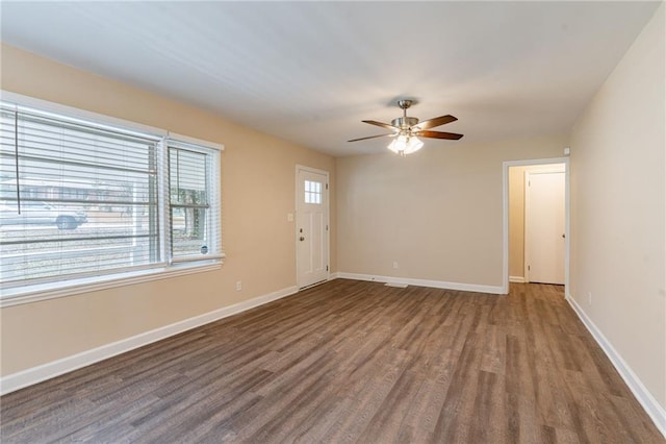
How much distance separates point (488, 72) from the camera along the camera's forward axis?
2.63m

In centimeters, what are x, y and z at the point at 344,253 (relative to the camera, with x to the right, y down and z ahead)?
(24, 64, 635)

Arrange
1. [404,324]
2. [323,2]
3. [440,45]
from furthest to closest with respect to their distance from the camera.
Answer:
[404,324] > [440,45] > [323,2]

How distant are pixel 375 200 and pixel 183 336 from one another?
394cm

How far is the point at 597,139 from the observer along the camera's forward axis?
3.07m

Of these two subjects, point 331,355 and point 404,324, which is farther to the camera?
point 404,324

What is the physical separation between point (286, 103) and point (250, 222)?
66.9 inches

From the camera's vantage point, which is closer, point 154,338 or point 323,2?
point 323,2

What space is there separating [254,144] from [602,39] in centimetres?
366

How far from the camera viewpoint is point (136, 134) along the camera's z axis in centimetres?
303

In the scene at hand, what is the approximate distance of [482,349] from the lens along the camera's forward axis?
293 centimetres

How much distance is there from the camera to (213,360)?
2.73m

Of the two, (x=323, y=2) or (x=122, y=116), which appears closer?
(x=323, y=2)

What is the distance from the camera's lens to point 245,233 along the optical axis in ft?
13.9

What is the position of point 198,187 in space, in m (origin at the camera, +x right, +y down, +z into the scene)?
(-1.56, -0.40, 3.65)

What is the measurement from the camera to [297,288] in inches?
205

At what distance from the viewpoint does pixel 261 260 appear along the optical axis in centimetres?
450

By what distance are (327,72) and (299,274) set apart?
11.3 ft

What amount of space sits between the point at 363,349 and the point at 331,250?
3353mm

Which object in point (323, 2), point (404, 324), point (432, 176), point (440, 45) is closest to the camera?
point (323, 2)

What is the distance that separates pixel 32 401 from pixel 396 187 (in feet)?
17.1

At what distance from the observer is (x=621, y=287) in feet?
8.07

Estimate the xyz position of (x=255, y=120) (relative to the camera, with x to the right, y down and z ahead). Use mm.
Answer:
(-962, -1259, 3926)
